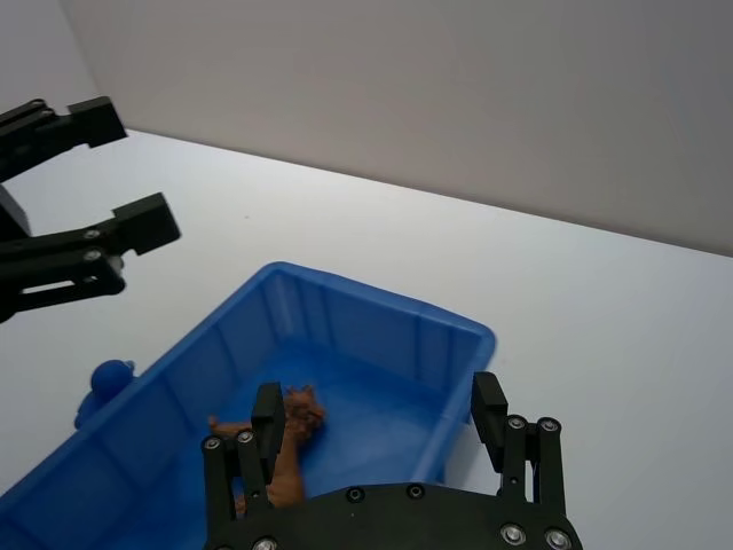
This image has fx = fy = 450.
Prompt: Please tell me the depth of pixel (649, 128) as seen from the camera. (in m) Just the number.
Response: 0.40

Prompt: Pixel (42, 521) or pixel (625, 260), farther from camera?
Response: pixel (625, 260)

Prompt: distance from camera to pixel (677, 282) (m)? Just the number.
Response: 0.40

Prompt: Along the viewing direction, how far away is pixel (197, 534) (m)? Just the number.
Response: 0.26

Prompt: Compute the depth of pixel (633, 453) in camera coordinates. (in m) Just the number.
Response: 0.29

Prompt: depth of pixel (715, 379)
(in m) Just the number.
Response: 0.32

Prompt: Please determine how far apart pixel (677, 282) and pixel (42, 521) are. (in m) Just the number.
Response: 0.49

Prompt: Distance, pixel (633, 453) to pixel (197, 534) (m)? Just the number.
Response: 0.27

